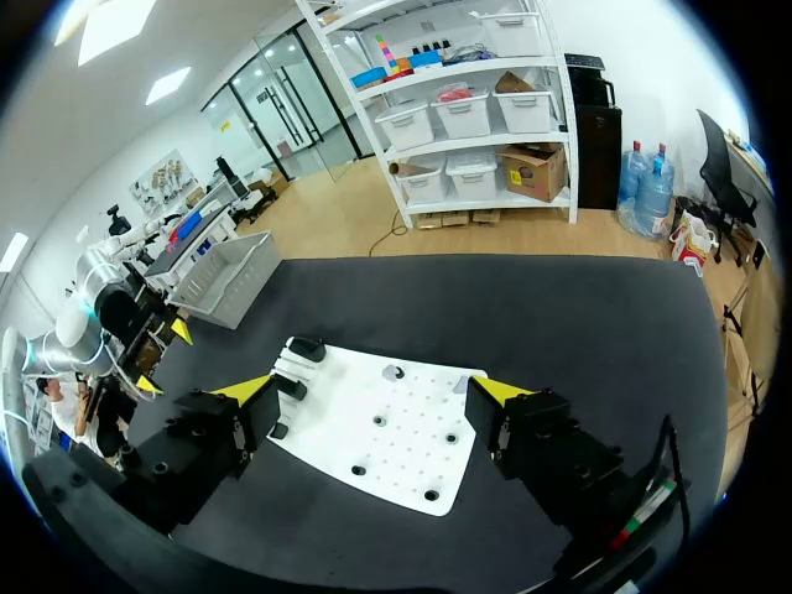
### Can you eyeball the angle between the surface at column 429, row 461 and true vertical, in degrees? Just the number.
90

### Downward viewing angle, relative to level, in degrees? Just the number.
45

